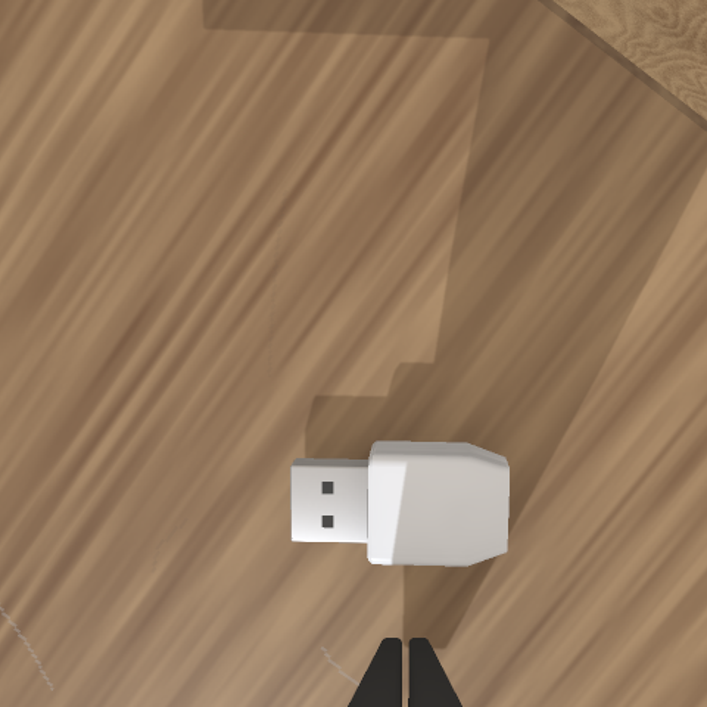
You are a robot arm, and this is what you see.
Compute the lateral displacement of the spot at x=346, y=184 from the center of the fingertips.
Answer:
left 0.009 m
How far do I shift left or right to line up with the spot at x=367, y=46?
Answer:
left 0.006 m
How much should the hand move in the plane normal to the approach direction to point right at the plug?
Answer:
right 0.000 m and up 0.030 m
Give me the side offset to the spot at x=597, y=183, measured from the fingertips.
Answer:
right 0.029 m
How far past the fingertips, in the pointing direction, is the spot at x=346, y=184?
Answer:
0.007 m
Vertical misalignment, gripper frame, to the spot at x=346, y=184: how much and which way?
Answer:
up 0.077 m
